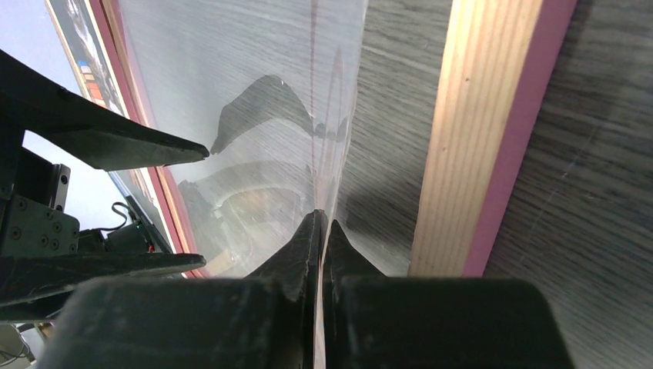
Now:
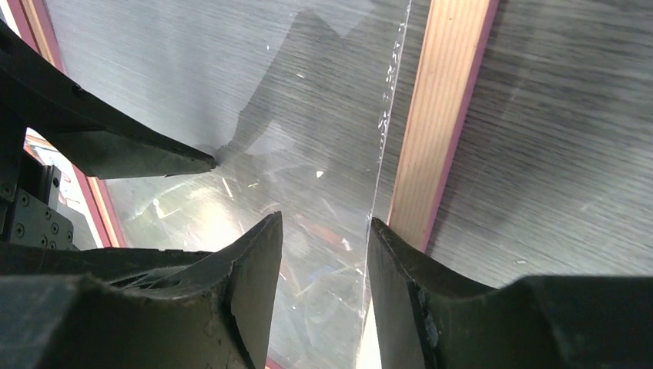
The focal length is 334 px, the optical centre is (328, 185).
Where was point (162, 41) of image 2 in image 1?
[200, 69]
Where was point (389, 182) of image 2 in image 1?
[405, 249]
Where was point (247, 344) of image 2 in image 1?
on the gripper
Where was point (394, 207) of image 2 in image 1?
hidden
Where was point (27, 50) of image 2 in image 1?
moved
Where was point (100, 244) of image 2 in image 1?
[172, 243]
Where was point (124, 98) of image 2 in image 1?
[179, 119]
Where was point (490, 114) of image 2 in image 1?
[530, 192]
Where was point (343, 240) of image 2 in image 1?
hidden
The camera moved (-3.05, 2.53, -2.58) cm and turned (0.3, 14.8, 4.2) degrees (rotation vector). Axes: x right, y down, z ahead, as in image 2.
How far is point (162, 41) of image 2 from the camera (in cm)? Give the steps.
Match in image 1: (200, 69)
Lens distortion: small
Without the rotation = (200, 69) rotated by (-0.3, -14.8, -4.2) degrees = (78, 68)
Parallax in x = 78 - 162 = -84 px
Pixels from centre = 78 - 328 = -250 px
Depth = (focal length * move right - pixels from centre * move ahead) / parallax = (334 * (-3.05) - (-250) * (-2.58)) / (-84) = (-1018.7 - 645) / (-84) = -1663.7 / (-84) = 19.8 cm
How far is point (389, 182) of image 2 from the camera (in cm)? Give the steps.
Match in image 1: (405, 249)
Lens distortion: small
Without the rotation = (405, 249) rotated by (-0.3, -14.8, -4.2) degrees = (322, 247)
Parallax in x = 322 - 389 = -67 px
Pixels from centre = 322 - 328 = -6 px
Depth = (focal length * move right - pixels from centre * move ahead) / parallax = (334 * (-3.05) - (-6) * (-2.58)) / (-67) = (-1018.7 - 15.48) / (-67) = -1034.18 / (-67) = 15.4 cm
